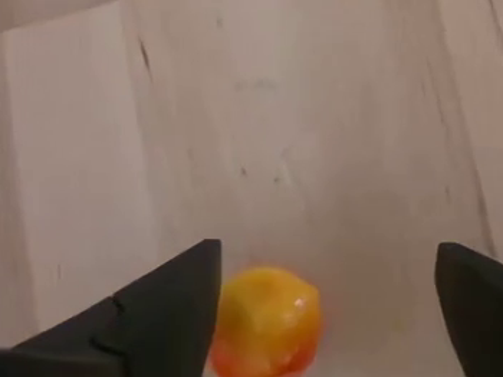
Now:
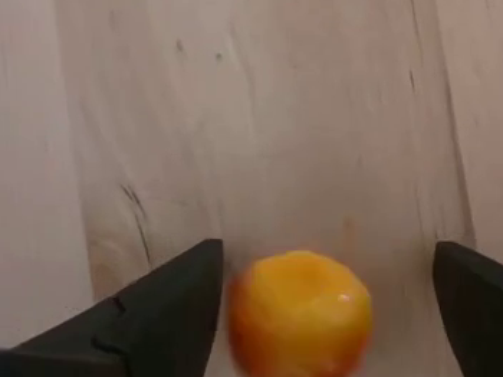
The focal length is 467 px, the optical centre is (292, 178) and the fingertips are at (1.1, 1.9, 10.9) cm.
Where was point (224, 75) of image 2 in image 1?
[282, 194]
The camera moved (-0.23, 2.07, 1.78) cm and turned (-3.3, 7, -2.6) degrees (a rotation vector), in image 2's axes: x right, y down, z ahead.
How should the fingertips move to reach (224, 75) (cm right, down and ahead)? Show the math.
In image 1: (282, 194)
Lens distortion: small
Without the rotation = (282, 194) rotated by (3.3, -7, 2.6) degrees = (224, 165)
Disparity in y = 165 - 75 = 90 px
Pixels from centre = 165 - 178 = -13 px
Depth = (focal length * move down - pixels from centre * move ahead) / disparity = (467 * 2.07 - (-13) * 1.78) / 90 = (966.69 - (-23.14)) / 90 = 989.83 / 90 = 11.0 cm
Right of the camera = (x - centre x) * depth / focal length = (224 - 292) * 11.0 / 467 = -1.6 cm
Down from the camera = (y - centre y) * depth / focal length = (75 - 178) * 11.0 / 467 = -2.4 cm
Offset = (right, down, depth) - fingertips = (-1.6, -2.4, 11.0) - (1.1, 1.9, 10.9) = (-2.7, -4.3, 0.1) cm
Between the fingers? no
